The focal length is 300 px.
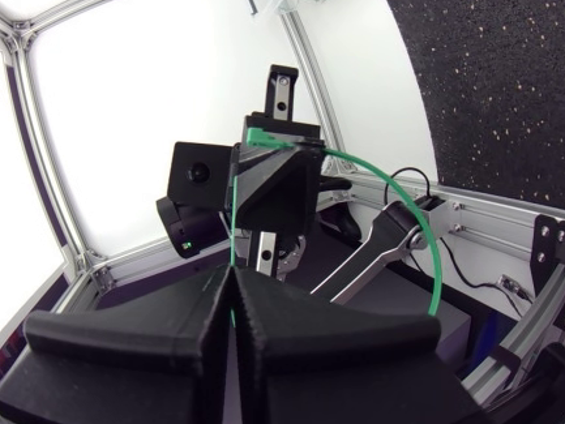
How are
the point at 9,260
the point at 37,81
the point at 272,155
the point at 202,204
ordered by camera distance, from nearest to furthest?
the point at 272,155, the point at 202,204, the point at 9,260, the point at 37,81

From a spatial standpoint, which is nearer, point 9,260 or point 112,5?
point 9,260

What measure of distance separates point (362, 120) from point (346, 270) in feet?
1.29

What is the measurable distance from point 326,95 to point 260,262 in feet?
2.25

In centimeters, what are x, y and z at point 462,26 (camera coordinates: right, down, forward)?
(26.9, -24.8, 30.1)

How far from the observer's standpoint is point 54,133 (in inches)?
22.56

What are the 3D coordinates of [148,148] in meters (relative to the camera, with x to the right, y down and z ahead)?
(-0.332, -0.158, 0.671)

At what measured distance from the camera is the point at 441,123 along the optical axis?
0.44m

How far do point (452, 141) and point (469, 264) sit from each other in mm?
240

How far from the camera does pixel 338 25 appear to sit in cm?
57.2

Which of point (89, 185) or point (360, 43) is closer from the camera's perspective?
point (360, 43)

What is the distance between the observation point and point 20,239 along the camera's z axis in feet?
1.44

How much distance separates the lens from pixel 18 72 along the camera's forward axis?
1.547 feet

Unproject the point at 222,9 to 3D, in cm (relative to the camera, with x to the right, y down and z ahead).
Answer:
(-14.3, -54.3, 65.2)

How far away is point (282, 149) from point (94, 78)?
728 millimetres

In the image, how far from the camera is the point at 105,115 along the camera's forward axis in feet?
2.02

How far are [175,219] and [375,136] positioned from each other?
0.55m

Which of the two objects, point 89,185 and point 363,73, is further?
point 89,185

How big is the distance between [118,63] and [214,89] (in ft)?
0.87

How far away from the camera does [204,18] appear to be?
642 millimetres

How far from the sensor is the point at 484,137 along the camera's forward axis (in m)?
0.36

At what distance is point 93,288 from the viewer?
23.92 inches

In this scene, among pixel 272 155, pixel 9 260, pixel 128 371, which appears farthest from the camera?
pixel 9 260
